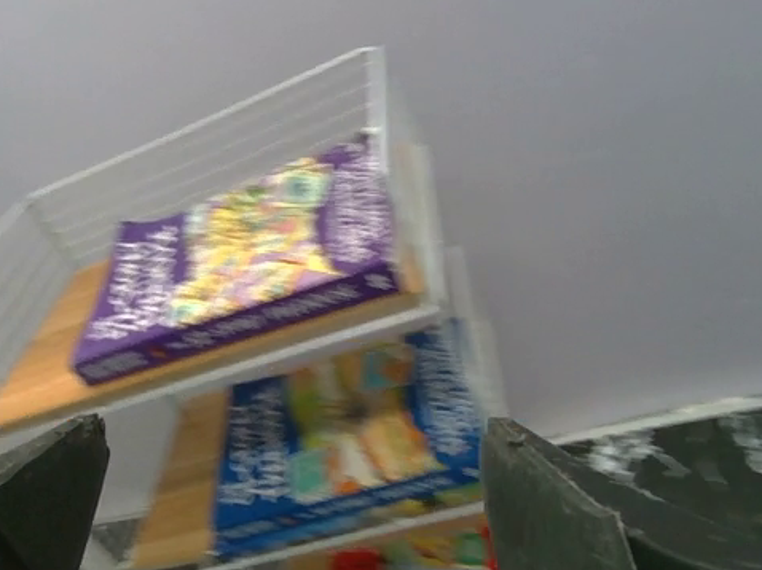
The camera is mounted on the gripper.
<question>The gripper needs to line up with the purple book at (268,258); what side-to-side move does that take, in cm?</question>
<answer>Left: 1.9 cm</answer>
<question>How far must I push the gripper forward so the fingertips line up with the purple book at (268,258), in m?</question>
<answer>~0.198 m</answer>
